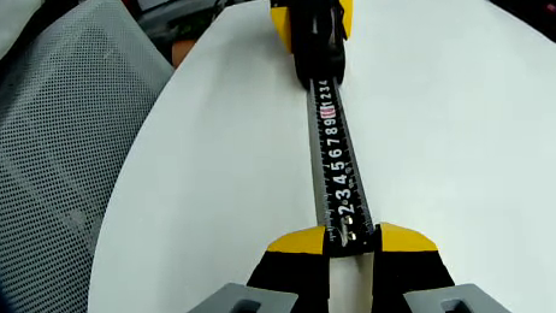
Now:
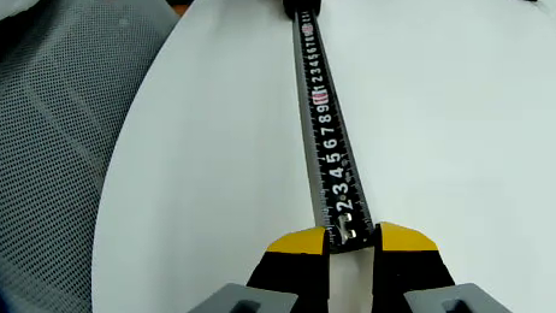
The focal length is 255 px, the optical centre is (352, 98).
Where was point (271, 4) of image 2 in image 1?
[281, 61]
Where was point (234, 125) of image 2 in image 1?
[236, 261]
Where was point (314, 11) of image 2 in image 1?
[336, 80]
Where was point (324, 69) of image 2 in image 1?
[356, 181]
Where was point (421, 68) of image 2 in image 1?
[482, 169]
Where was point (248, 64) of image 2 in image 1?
[252, 159]
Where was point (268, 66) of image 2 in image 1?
[279, 166]
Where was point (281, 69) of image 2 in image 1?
[295, 172]
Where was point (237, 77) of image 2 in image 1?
[238, 180]
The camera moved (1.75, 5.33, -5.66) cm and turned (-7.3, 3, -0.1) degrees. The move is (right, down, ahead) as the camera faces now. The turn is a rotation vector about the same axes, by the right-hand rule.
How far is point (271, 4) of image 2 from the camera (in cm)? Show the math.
Match in image 1: (281, 61)
Lens distortion: too large to triangulate
Estimated depth ~ 32.9 cm
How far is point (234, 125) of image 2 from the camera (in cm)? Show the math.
Match in image 1: (236, 261)
Lens distortion: too large to triangulate
Estimated depth ~ 17.0 cm
